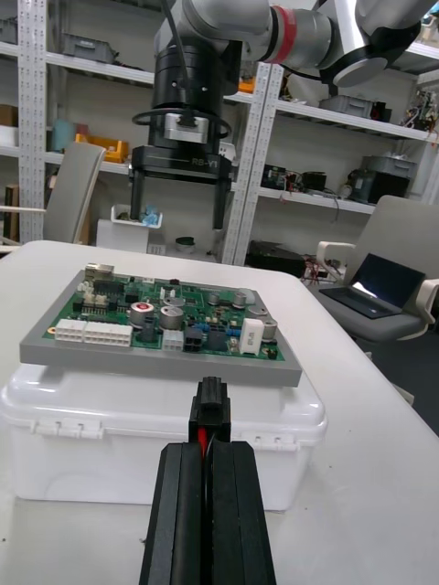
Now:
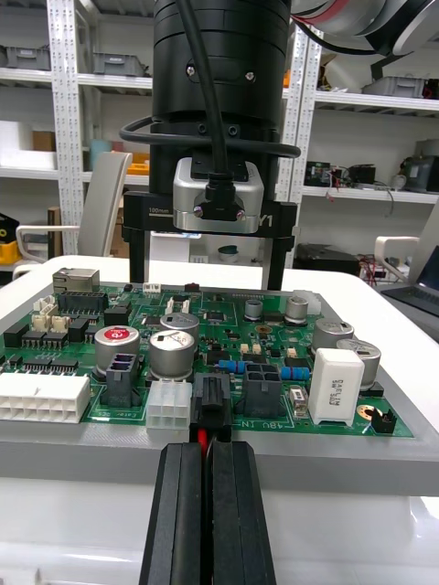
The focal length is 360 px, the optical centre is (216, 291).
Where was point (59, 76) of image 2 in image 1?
[26, 51]
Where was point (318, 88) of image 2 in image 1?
[280, 97]
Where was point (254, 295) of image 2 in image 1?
[214, 289]
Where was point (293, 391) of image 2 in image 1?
[231, 339]
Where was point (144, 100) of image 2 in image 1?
[111, 85]
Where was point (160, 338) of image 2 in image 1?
[165, 310]
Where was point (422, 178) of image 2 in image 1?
[365, 190]
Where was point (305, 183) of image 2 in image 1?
[262, 184]
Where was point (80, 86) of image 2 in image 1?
[47, 64]
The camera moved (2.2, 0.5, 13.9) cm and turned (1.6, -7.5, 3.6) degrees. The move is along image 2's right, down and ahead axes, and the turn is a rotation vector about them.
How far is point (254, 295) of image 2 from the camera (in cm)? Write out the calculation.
Same point in image 1: (214, 289)
Lens distortion: small
With the camera's turn undone = (214, 289) rotated by (-1.6, 7.5, -3.6) degrees = (262, 298)
Disparity in x = 262 - 254 = 8 px, too small to triangulate
Depth by eye ≈ 25.3 cm
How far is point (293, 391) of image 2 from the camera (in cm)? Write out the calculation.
Same point in image 1: (231, 339)
Lens distortion: small
With the camera's turn undone = (231, 339) rotated by (-1.6, 7.5, -3.6) degrees = (282, 348)
Disparity in y = 348 - 391 = -43 px
Pixels from centre = 348 - 291 = 57 px
Depth = (focal length * move down - pixels from centre * move ahead) / disparity = (360 * 0.5 - 57 * 13.9) / (-43) = (180 - 792.3) / (-43) = -612.3 / (-43) = 14.2 cm
